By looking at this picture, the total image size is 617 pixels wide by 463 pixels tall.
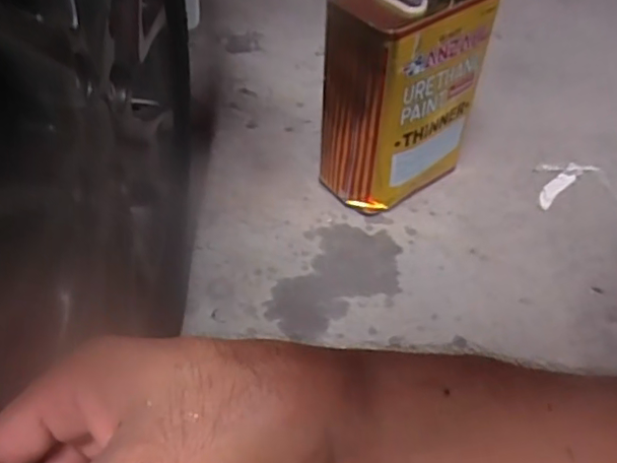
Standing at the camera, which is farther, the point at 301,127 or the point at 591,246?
the point at 301,127

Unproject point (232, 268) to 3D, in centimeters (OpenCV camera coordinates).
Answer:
(-8.9, 4.3, 69.2)

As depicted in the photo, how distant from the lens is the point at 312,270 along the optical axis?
692 mm

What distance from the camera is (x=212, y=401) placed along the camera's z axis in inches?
7.07

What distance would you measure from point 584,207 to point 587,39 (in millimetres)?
406

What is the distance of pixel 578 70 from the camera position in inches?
37.93

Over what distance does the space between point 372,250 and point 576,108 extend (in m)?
0.404

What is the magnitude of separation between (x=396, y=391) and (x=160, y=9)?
1.621 feet

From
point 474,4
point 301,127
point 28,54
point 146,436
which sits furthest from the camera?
point 301,127

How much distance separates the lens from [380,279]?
679 millimetres

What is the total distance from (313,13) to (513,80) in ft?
1.500

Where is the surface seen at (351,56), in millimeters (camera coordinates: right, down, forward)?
(42, -177, 623)

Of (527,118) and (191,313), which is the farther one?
(527,118)

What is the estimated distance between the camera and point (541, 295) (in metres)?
0.673

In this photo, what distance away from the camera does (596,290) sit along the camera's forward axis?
2.231 ft

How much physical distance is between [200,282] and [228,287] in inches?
1.33

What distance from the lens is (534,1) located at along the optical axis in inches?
42.21

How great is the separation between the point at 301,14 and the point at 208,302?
0.770 meters

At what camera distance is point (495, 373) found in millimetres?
211

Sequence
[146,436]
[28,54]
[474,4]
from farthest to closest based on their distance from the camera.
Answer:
[474,4], [28,54], [146,436]

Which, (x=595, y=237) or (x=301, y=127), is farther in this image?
(x=301, y=127)

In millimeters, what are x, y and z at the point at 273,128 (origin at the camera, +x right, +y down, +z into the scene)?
(-52, -149, 873)

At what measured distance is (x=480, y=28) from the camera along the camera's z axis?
2.129 feet
